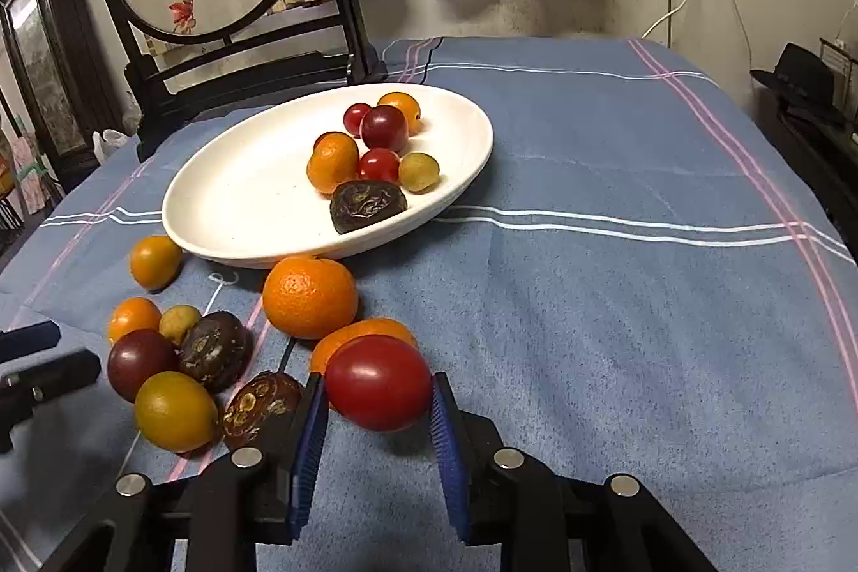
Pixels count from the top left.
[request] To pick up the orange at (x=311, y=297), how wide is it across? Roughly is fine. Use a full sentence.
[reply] The real-world width of the orange at (x=311, y=297) is close to 0.04 m.
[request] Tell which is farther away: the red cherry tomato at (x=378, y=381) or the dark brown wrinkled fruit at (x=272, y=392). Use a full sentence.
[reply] Comparing the red cherry tomato at (x=378, y=381) with the dark brown wrinkled fruit at (x=272, y=392), the object at greater depth is the dark brown wrinkled fruit.
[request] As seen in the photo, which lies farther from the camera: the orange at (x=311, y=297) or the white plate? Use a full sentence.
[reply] Measured from the camera, the farther of the orange at (x=311, y=297) and the white plate is the white plate.
